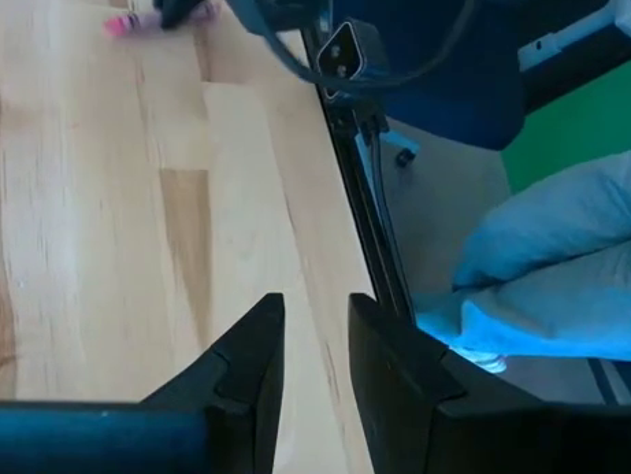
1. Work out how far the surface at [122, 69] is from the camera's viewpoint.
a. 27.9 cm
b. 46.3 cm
a.
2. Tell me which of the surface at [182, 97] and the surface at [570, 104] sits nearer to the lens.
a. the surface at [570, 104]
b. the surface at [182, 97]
b.
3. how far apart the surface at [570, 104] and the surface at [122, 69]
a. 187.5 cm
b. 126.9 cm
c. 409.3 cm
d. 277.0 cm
a.
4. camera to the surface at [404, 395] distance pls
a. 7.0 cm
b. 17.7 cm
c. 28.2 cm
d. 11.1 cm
a.
